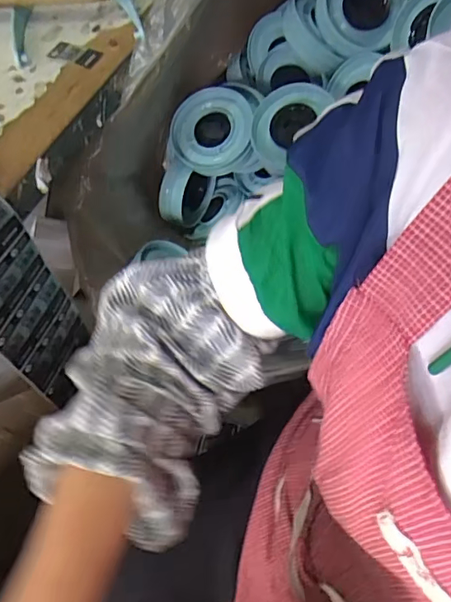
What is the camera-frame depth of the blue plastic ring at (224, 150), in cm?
77.4
